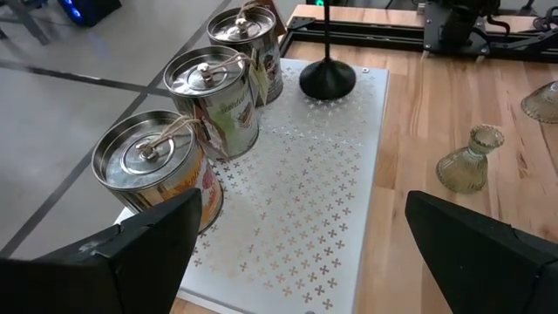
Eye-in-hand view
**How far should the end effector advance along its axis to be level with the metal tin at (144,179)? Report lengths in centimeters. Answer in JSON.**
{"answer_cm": 8.3}

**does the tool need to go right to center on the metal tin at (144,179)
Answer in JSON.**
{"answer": false}

